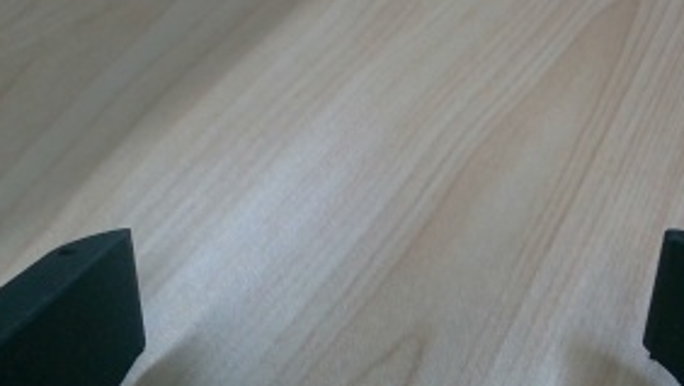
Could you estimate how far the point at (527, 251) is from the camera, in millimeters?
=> about 144 mm
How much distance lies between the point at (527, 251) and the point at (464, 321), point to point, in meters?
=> about 0.028 m
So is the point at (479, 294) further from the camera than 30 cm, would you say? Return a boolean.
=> false
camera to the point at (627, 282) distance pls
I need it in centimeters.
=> about 13.8 cm
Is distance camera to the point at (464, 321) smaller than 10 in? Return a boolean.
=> true
